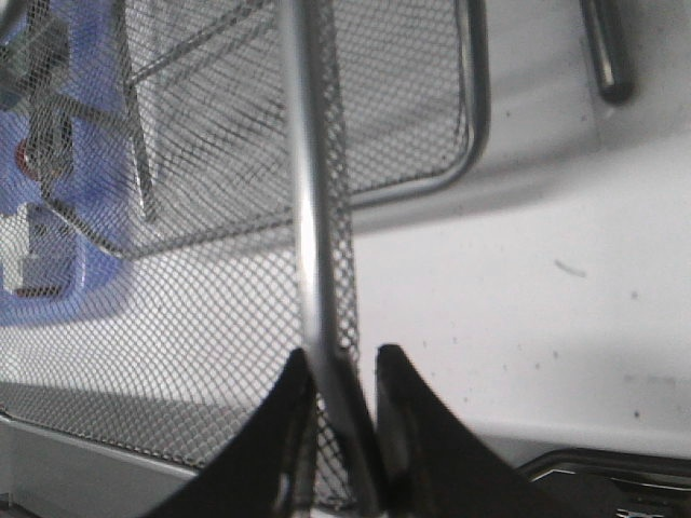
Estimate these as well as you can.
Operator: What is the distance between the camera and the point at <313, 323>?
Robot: 3.3 inches.
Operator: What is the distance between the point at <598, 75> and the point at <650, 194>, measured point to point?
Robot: 1.6 inches.
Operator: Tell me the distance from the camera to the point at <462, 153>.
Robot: 5.8 inches.
